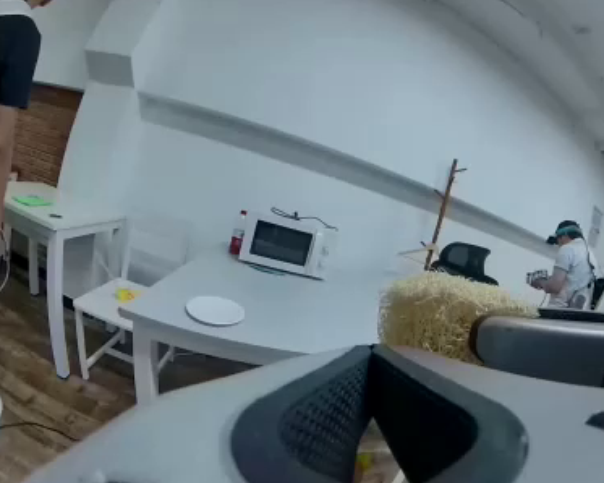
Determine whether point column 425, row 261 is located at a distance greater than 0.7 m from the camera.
yes
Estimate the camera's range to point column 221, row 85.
~1.34 m
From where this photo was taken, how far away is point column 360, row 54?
~1.35 m
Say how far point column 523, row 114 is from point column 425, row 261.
~1.73 m
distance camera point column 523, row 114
~1.47 m
